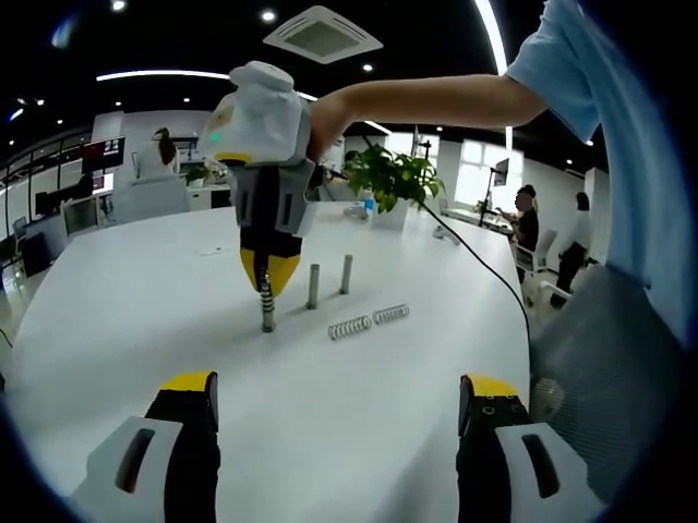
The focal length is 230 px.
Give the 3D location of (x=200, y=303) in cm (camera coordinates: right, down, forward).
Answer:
(-19.2, 4.4, 26.3)

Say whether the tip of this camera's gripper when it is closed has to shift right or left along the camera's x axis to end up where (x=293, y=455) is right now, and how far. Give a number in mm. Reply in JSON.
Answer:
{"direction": "left", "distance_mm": 37}

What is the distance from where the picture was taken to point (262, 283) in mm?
218

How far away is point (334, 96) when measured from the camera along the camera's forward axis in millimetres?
177

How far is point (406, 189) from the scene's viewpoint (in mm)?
796

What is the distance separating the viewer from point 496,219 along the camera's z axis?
2.745m

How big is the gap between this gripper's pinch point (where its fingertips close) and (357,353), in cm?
11.6

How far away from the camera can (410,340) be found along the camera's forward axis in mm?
255

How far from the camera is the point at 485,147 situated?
4.143 m

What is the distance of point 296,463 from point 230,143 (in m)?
0.215

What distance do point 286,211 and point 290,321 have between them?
135 mm

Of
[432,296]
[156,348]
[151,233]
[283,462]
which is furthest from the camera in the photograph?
[151,233]

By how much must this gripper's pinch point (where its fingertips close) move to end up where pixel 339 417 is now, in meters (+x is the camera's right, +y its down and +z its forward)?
(-0.007, 0.056, 0.037)

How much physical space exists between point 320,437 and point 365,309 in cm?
19.4

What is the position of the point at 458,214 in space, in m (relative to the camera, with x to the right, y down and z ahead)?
(1.776, -0.871, 3.180)

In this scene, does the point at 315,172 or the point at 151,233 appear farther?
the point at 151,233

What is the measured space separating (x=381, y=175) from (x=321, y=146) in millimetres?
675

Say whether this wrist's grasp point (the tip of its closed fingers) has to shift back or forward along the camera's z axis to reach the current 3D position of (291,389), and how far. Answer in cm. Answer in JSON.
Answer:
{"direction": "forward", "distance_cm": 5.8}

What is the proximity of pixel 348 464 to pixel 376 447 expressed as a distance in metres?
0.026

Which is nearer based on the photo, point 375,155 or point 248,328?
point 248,328

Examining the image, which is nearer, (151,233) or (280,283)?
(280,283)

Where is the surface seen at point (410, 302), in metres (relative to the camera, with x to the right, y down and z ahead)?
(0.103, 0.050, 0.344)

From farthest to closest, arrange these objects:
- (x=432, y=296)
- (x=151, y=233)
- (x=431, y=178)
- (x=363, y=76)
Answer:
1. (x=363, y=76)
2. (x=431, y=178)
3. (x=151, y=233)
4. (x=432, y=296)

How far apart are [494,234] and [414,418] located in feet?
5.319

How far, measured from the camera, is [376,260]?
19.75 inches

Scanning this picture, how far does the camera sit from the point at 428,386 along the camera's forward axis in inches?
7.44

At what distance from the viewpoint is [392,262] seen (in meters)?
0.508
